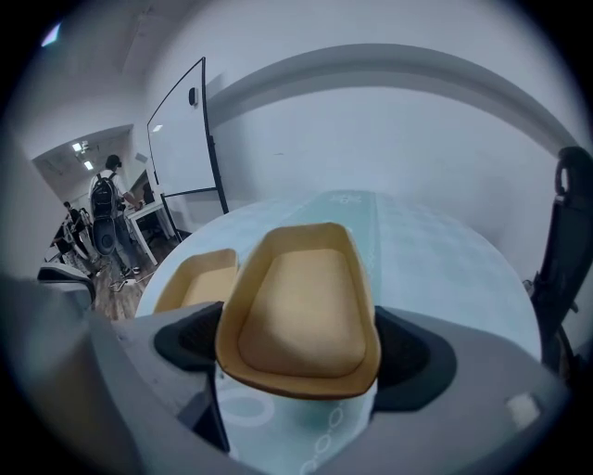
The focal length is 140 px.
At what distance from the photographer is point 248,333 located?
97mm

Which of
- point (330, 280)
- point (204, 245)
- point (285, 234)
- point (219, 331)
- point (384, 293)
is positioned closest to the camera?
point (219, 331)

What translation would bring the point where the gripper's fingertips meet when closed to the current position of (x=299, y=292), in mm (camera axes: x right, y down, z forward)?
(10, -4, 12)

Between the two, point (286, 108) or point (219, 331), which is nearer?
point (219, 331)

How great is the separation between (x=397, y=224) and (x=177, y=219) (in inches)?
115.05

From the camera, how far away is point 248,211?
1.874 feet

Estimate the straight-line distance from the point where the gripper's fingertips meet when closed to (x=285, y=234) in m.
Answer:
0.070

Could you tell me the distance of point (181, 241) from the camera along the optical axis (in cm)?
166.8

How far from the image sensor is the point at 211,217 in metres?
1.501

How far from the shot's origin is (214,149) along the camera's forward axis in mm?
706

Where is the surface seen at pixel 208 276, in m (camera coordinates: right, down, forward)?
(-0.164, 0.073, 0.232)

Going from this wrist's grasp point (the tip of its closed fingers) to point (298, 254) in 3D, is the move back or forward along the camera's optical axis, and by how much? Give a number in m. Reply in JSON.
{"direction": "forward", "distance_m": 0.042}

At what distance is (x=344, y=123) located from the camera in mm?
608

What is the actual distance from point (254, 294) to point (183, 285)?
18.0 cm

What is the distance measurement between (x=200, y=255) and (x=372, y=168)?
0.837 m

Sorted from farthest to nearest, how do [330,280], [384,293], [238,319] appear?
[384,293] → [330,280] → [238,319]

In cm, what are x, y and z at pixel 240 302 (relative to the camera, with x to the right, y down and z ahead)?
(-4.3, 5.1, 9.8)

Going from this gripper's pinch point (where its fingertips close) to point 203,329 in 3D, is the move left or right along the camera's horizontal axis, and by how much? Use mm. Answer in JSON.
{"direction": "left", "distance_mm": 42}

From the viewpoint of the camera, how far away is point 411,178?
587 mm

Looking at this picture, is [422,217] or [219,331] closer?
[219,331]

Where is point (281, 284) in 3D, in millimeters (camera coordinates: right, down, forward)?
(-14, 44, 125)

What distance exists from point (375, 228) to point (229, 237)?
0.408 meters

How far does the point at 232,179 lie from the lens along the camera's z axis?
1.110 metres

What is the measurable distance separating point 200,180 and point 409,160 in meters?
1.302

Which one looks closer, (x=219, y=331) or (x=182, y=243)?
(x=219, y=331)

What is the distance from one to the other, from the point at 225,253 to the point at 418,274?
1.143ft

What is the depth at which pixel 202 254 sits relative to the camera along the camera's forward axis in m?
0.230
